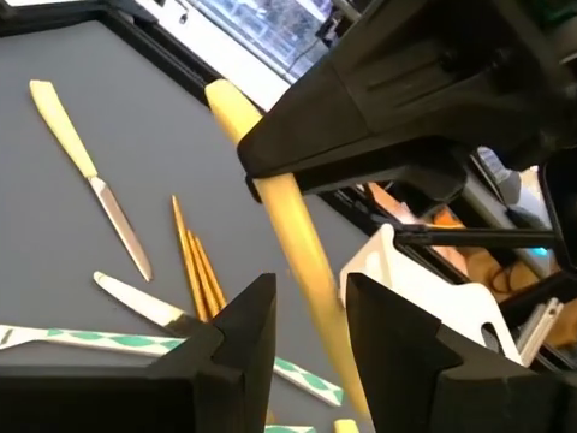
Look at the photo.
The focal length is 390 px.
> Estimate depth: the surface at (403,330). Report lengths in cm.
About 7.2 cm.
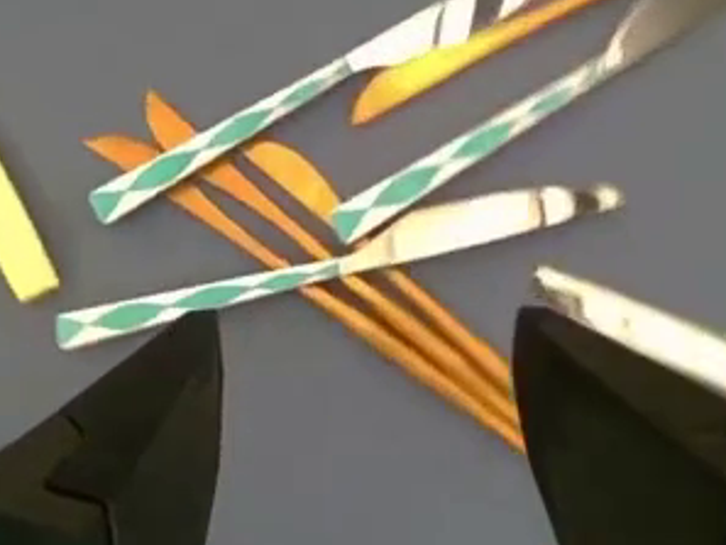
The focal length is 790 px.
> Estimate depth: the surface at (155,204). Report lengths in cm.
About 32.4 cm.
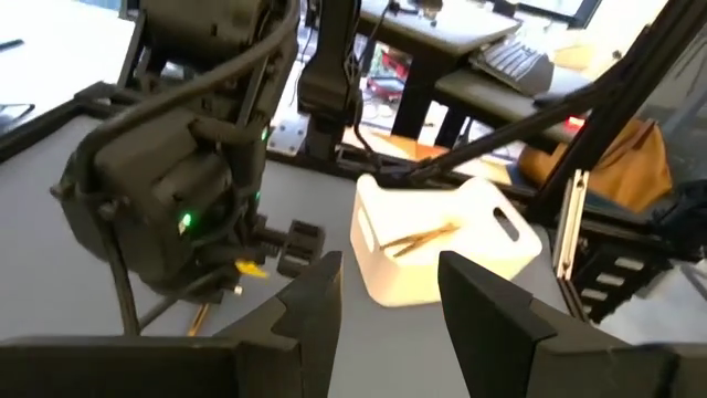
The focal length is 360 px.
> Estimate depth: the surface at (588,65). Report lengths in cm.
About 264.9 cm.
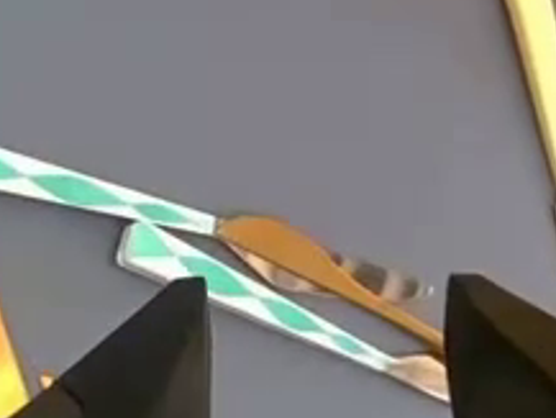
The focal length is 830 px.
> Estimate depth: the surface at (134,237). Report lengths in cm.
About 26.1 cm.
